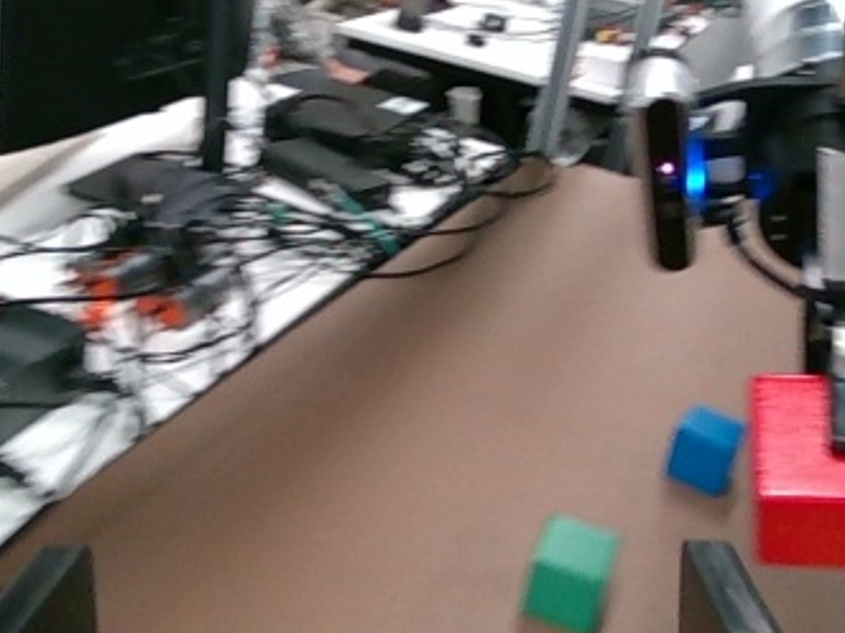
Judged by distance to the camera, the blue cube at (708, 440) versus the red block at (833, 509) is farther.
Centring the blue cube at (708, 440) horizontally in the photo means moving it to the left.
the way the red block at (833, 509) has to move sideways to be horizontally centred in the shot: left.
